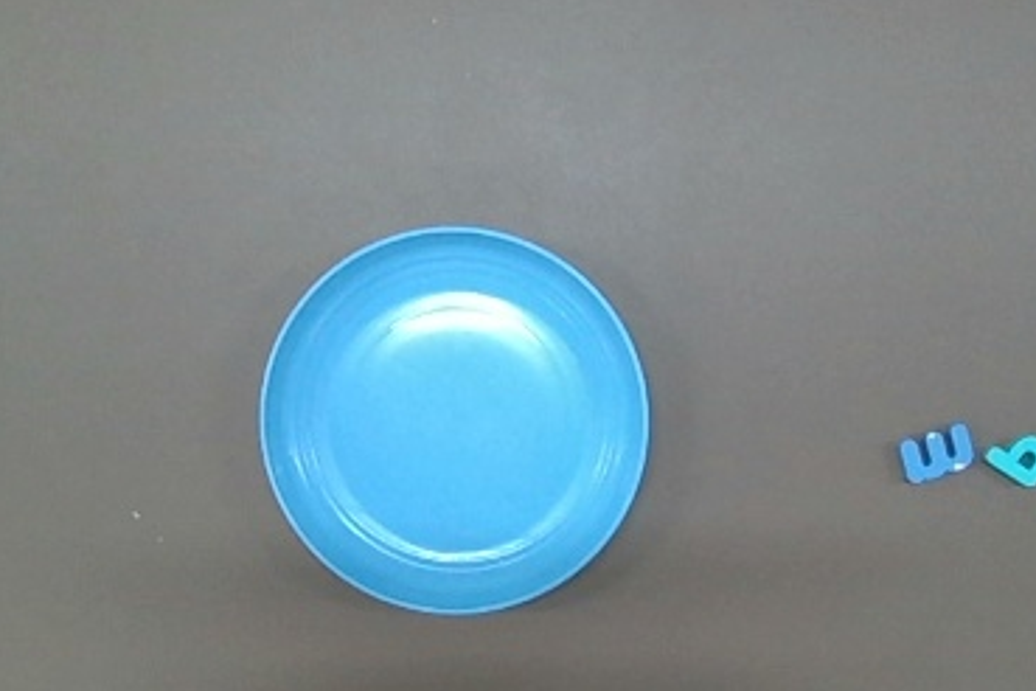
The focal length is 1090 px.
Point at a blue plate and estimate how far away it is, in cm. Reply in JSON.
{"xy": [456, 389], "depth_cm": 56.6}
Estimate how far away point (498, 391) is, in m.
0.566
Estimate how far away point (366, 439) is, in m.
0.568
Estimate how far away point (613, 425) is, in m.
0.561
